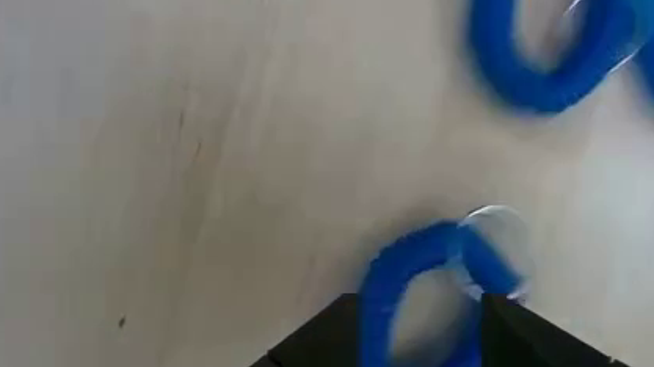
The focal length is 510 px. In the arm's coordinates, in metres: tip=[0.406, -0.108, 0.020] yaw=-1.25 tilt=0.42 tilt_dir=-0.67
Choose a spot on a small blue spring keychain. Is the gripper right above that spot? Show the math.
Small blue spring keychain: at (406, 325)
Going straight down, the gripper lands at: (382, 303)
Offset right in the image ≈ 0.010 m
Offset up in the image ≈ -0.009 m
Image right, in the arm's axes = (cos(yaw), sin(yaw)) = (cos(-1.25), sin(-1.25)) = (0.315, -0.949)
Image up, in the arm's axes = (-sin(yaw), cos(yaw)) = (0.949, 0.315)
Move = offset right × image right + offset up × image up = 0.010 × (0.315, -0.949) + (-0.009) × (0.949, 0.315) = (-0.005, -0.012) m
Goal = tip + move = (0.406, -0.108) + (-0.005, -0.012) = (0.401, -0.120) m
Length of the move = √((-0.005)² + (-0.012)²) = 0.013 m
Lined up (within 0.02 m)? 0.013 < 0.02, so yes
